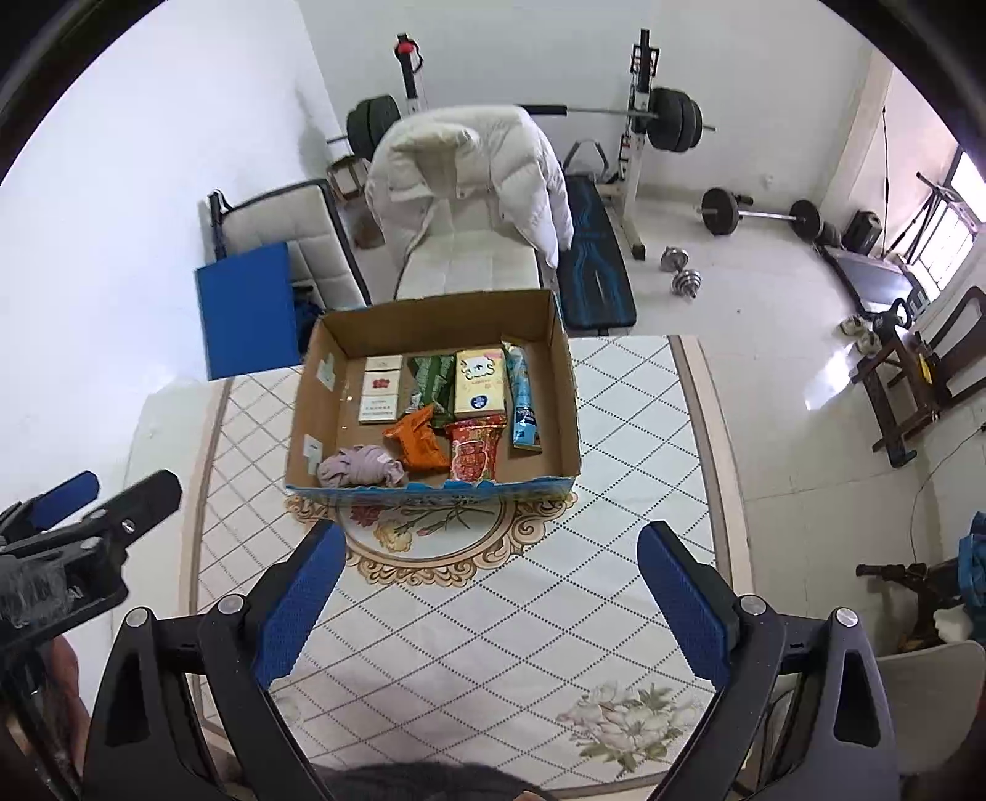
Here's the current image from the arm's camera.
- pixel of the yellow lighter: not in the image
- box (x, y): <570, 432>
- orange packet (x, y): <419, 445>
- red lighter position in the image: not visible
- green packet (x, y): <435, 386>
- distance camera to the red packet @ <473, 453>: 18 inches
